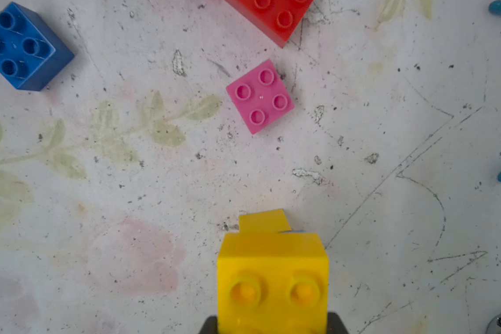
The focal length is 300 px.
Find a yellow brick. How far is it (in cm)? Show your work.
Pixel: (272, 267)
Opposite edges: (218, 332), (325, 332)
Span in the image = 325 - 218 = 107 px
Physical span ≈ 3.1 cm
Distance = focal length × physical span / span in the image = 300 × 3.1 / 107 = 8.7 cm
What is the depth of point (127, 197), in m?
0.200
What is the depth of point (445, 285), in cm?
23.7
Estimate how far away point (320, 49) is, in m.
0.198
